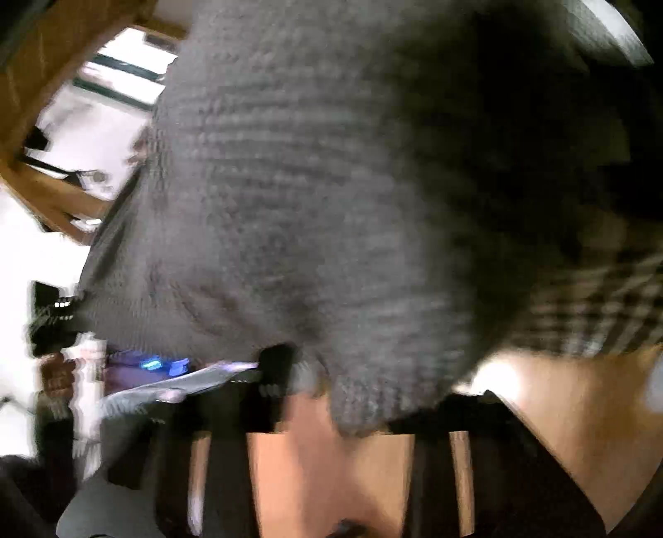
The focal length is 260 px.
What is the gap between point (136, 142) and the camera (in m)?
1.29
